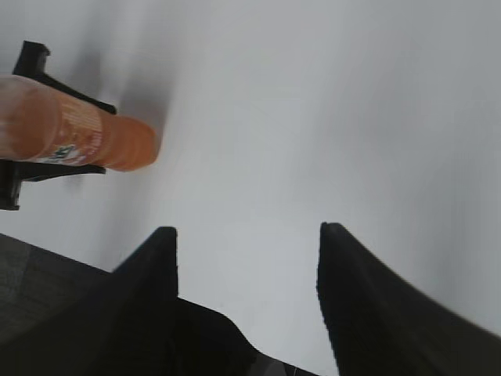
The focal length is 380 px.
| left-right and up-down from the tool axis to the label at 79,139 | 5.2 in to the left / 1.2 in down |
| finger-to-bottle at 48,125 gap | 8.7 in |
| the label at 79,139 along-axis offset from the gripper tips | 7.8 in |
